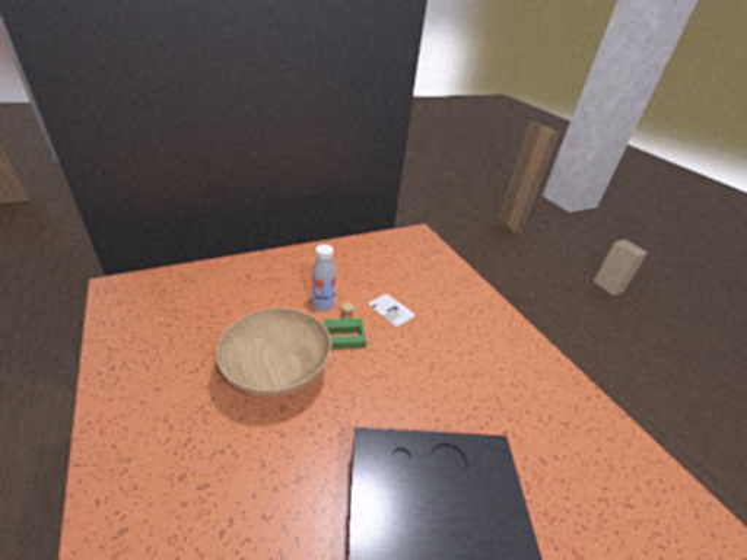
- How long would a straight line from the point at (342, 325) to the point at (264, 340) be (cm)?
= 14
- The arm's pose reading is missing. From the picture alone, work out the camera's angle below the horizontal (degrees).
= 38
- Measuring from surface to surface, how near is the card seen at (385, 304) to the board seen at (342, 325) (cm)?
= 5
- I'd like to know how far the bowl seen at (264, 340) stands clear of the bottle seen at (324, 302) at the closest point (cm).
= 8
